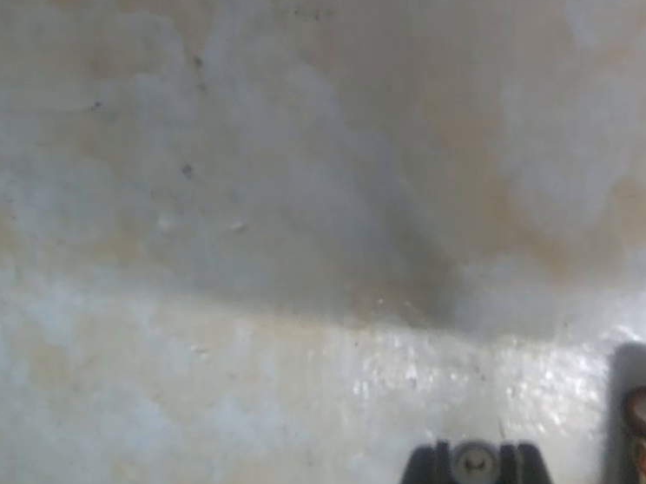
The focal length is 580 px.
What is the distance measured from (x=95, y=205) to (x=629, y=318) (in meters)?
0.11

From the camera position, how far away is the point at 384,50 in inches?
4.10

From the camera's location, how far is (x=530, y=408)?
11.8cm

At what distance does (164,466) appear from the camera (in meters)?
0.15

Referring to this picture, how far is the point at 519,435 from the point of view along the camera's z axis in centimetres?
12.1

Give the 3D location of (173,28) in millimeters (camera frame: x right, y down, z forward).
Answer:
(-27, -38, 117)

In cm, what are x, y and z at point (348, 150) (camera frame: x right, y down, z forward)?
(0.5, -1.6, 11.3)

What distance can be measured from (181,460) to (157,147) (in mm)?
66

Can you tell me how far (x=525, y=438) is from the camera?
0.12 meters

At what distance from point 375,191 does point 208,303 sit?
0.141 ft

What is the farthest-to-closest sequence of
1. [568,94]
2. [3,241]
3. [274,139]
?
[3,241], [274,139], [568,94]

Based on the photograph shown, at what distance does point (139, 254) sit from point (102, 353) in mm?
24

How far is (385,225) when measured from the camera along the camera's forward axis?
0.12 meters

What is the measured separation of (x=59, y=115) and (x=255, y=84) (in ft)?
0.13

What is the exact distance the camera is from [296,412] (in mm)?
137

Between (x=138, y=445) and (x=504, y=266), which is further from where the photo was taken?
(x=138, y=445)

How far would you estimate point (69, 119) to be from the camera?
131mm

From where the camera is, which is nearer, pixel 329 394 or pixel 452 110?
pixel 452 110

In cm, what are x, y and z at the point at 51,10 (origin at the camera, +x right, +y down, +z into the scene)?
(-4.9, -4.2, 12.5)

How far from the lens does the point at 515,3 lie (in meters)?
0.09

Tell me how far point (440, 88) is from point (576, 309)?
4.8cm

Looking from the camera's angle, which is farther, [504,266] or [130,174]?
[130,174]

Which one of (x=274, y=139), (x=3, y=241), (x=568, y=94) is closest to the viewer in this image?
(x=568, y=94)
